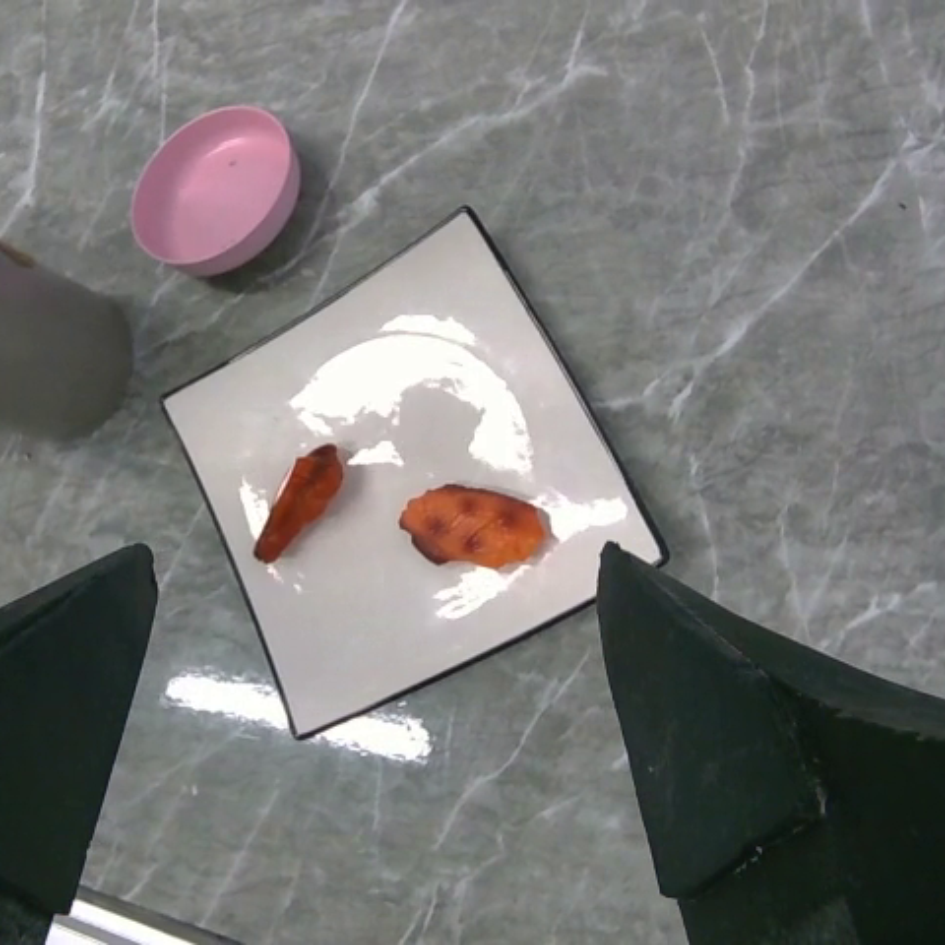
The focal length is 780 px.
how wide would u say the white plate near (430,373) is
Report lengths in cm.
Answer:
21.1
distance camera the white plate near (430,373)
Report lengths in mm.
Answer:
422
